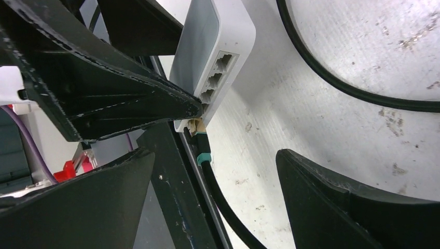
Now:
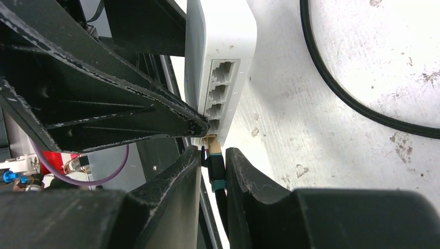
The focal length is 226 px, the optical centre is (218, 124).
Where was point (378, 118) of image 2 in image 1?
[363, 96]
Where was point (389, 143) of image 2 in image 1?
[379, 118]
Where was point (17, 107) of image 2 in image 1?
moved
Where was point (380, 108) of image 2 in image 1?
[364, 83]
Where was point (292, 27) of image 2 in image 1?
[269, 16]
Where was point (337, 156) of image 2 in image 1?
[330, 139]
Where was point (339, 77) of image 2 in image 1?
[319, 58]
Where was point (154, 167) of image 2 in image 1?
[161, 177]
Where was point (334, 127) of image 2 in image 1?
[322, 110]
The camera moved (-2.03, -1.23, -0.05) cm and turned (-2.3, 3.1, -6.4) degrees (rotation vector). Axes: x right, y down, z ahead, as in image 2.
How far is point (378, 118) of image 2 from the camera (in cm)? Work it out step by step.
In image 1: (363, 96)
Lens distortion: small
Corrected for the turn = (363, 96) rotated by (2.3, -3.1, 6.4) degrees = (350, 103)
Parallax in x = 350 − 378 = -28 px
Pixels from centre = 350 − 218 = 132 px
Depth = (focal length × move right − pixels from centre × move ahead) ÷ parallax = (226 × (-2.03) − 132 × (-0.05)) ÷ (-28) = (-458.78 − (-6.6)) ÷ (-28) = -452.18 ÷ (-28) = 16.1 cm
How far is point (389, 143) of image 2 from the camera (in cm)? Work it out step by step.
In image 1: (379, 118)
Lens distortion: small
Corrected for the turn = (379, 118) rotated by (2.3, -3.1, 6.4) degrees = (361, 126)
Parallax in x = 361 − 389 = -28 px
Pixels from centre = 361 − 218 = 143 px
Depth = (focal length × move right − pixels from centre × move ahead) ÷ parallax = (226 × (-2.03) − 143 × (-0.05)) ÷ (-28) = (-458.78 − (-7.15)) ÷ (-28) = -451.63 ÷ (-28) = 16.1 cm
